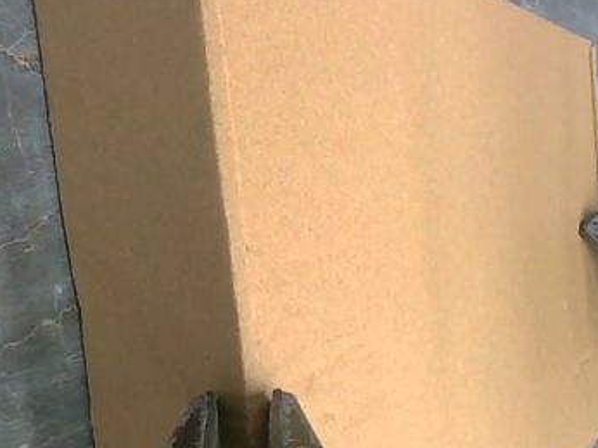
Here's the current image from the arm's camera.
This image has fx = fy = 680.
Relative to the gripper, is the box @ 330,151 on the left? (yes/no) No
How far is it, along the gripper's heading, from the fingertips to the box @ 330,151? About 5.7 centimeters
